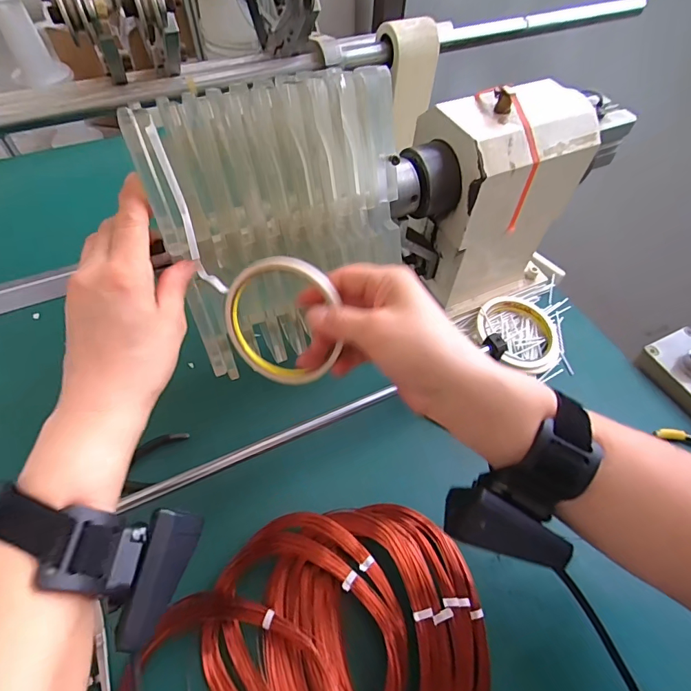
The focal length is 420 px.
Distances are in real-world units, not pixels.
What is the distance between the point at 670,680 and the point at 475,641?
0.487ft

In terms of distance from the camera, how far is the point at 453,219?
39.4 cm

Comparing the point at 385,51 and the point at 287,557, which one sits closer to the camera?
the point at 287,557

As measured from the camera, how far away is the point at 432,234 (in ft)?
1.497

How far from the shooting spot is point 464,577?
1.112 ft

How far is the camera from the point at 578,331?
515mm

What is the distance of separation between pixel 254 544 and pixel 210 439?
0.515 ft

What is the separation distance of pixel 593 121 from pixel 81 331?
0.430m

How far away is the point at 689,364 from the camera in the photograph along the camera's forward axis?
17.99 inches

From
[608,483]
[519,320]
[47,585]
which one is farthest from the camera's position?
[519,320]

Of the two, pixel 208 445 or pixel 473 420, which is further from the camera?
pixel 208 445

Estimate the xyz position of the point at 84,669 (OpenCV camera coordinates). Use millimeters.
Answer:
(-125, 155, 203)

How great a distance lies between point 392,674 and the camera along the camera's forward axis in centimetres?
28.9

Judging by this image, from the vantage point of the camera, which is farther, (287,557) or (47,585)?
(287,557)

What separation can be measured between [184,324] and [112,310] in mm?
44

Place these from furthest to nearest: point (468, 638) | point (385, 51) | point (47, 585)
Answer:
point (385, 51) → point (468, 638) → point (47, 585)

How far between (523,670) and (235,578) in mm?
240

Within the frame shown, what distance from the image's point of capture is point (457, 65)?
1.047 m

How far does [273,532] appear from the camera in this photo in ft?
1.143

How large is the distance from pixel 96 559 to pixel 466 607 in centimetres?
26.4

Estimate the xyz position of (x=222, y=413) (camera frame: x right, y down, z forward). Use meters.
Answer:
(-0.138, 0.077, 0.476)

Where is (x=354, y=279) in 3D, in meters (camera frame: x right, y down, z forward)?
(0.005, -0.041, 0.266)

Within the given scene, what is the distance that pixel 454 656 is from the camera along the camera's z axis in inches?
11.93
